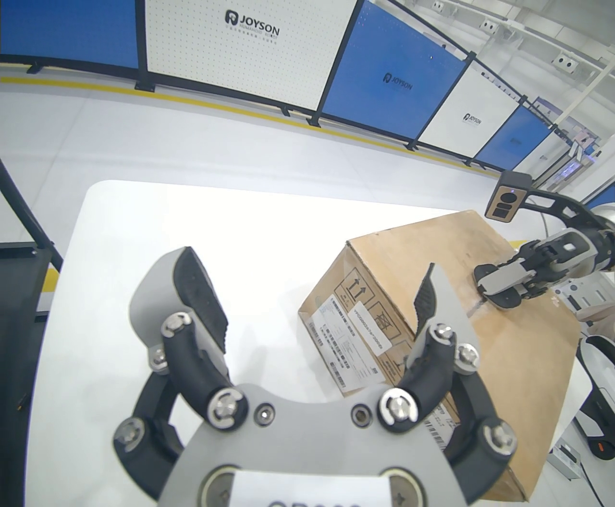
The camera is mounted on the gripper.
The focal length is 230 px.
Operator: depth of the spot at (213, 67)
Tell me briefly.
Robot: The camera sees the spot at (213, 67) at a depth of 178.1 cm.
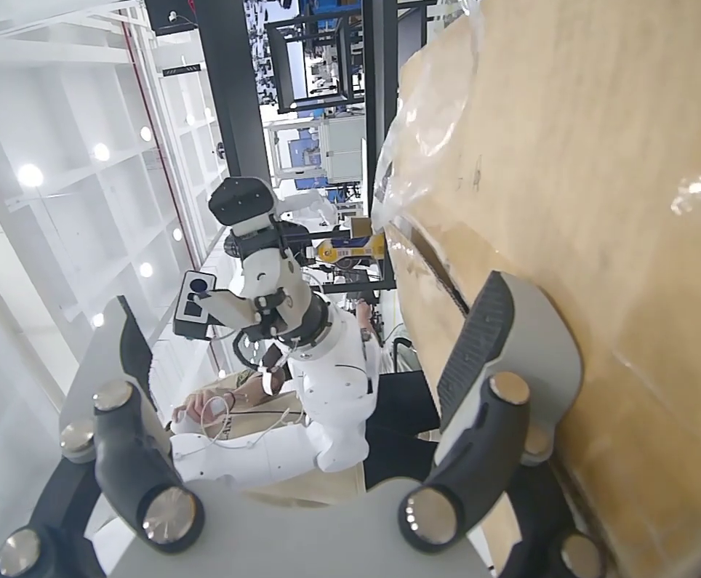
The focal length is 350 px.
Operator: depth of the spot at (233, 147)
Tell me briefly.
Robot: The camera sees the spot at (233, 147) at a depth of 66.4 cm.
